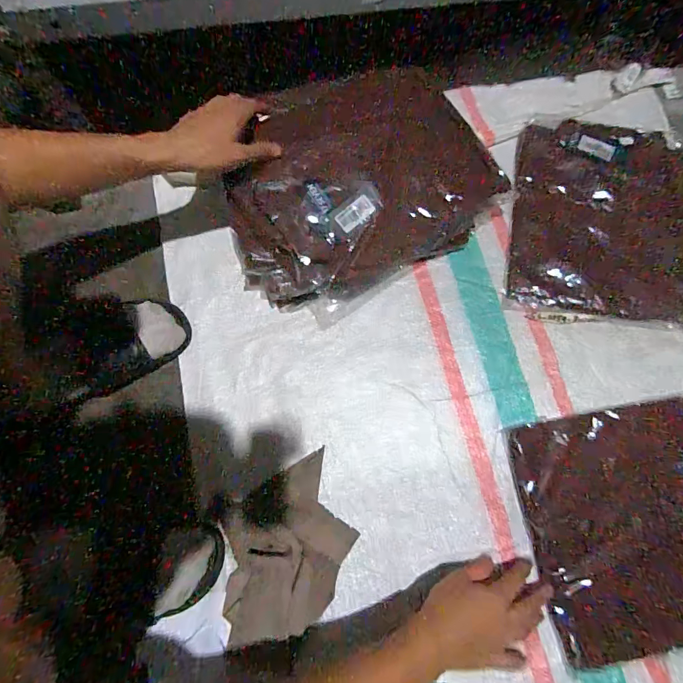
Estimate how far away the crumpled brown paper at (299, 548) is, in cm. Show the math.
Opposite edges: (298, 460), (298, 636)
Real span ≈ 20.7 cm
Span in pixels = 636 − 460 = 176 px
Focal length ≈ 400 px
Distance from the camera = focal length × real span ÷ span in pixels = 400 × 20.7 ÷ 176 = 47.0 cm
